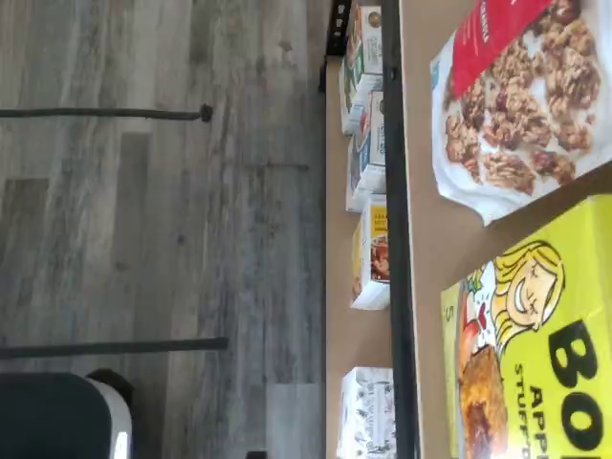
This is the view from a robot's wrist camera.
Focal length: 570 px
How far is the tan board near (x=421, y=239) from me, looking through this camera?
Roughly 34.8cm.
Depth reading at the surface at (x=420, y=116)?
Roughly 37.5cm.
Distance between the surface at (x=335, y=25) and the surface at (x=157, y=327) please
Roughly 64.1cm.
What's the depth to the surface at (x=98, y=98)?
Roughly 118.4cm.
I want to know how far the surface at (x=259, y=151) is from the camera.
Roughly 116.0cm.
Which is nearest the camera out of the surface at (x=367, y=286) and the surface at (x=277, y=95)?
The surface at (x=367, y=286).
